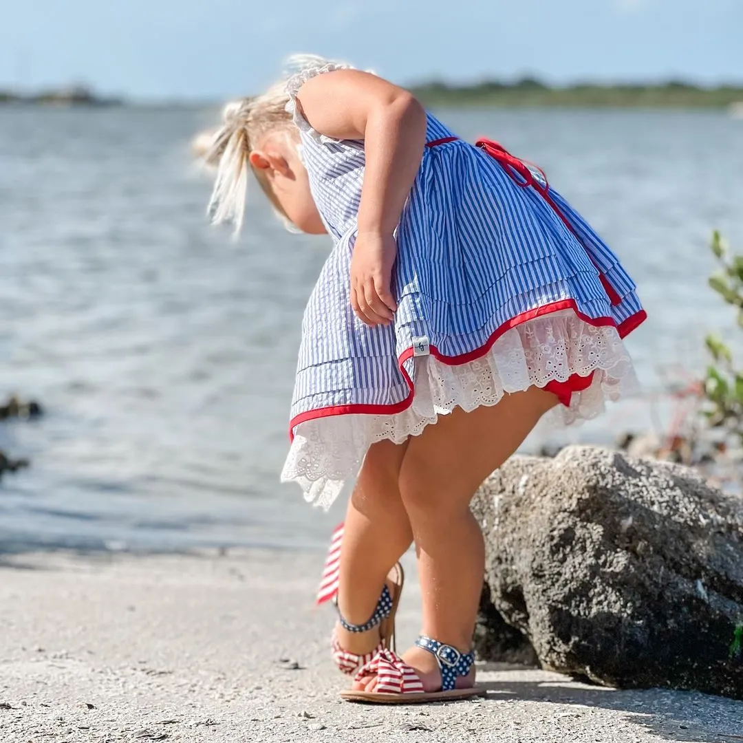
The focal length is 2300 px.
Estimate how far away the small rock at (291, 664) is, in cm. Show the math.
Opposite edges: (279, 664), (302, 666)
Real size: about 6.3 cm
Size in pixels = sqrt((302 - 279)^2 + (666 - 664)^2) = 23 px
Depth = focal length * real size / size in pixels = 2300 * 6.3 / 23 = 630.0 cm
